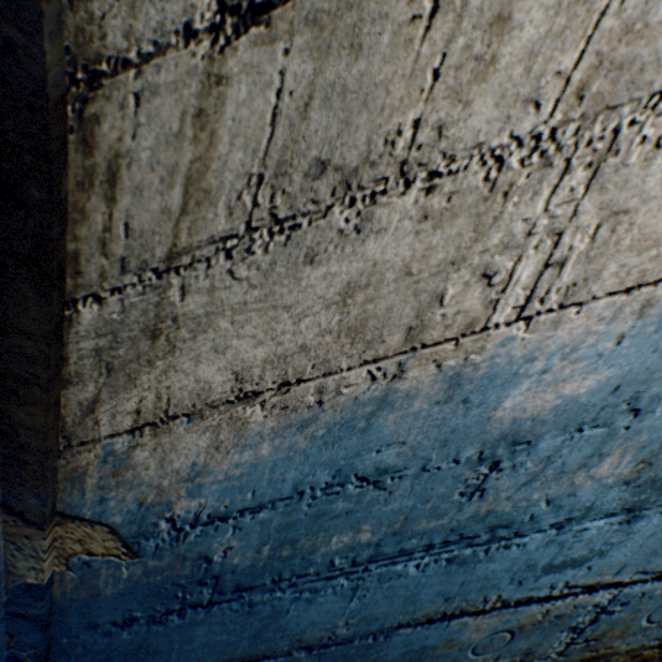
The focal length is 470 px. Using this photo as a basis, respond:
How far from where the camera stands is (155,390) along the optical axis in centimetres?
86

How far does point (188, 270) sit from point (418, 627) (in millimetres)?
1069

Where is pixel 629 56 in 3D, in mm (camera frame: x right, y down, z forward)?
(390, -359, 623)

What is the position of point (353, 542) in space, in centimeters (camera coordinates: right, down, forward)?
(5, 48, 105)

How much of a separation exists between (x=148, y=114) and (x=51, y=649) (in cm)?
138

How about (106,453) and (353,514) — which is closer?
(106,453)

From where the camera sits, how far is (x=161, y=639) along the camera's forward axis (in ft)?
3.97

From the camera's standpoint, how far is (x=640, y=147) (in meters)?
0.67

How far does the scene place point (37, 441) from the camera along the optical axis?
2.82 ft

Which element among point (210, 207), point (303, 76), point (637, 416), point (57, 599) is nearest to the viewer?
point (303, 76)

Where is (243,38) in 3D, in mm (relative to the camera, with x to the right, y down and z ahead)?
(-111, -369, 598)

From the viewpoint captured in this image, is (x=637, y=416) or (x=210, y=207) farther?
(x=637, y=416)

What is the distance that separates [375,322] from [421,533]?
0.54 metres

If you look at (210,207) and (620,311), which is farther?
(620,311)

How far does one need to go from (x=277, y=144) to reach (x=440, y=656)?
134 cm

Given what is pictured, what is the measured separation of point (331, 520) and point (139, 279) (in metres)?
0.64

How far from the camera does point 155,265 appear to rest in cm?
75

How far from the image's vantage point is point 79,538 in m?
1.03

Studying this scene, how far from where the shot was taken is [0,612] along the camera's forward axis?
1062mm

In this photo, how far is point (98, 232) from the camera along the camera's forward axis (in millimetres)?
720

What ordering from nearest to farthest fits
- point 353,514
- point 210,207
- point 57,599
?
point 210,207 → point 353,514 → point 57,599

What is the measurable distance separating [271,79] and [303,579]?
1.04 metres

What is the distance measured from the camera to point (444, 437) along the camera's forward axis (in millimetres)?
911
